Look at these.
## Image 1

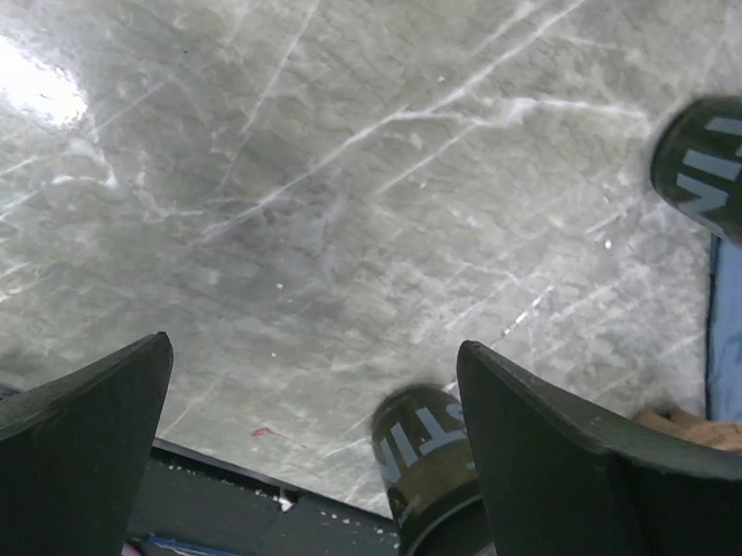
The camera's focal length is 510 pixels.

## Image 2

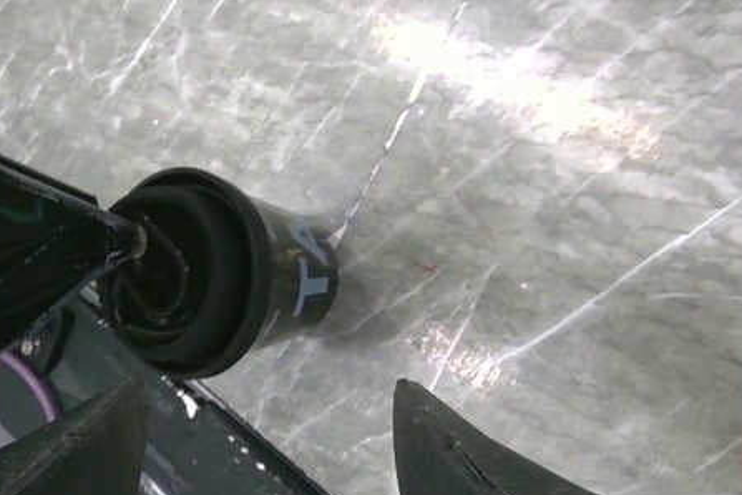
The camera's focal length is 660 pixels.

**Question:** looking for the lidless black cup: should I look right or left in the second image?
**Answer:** Left

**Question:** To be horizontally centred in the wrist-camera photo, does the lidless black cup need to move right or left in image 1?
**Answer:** Left

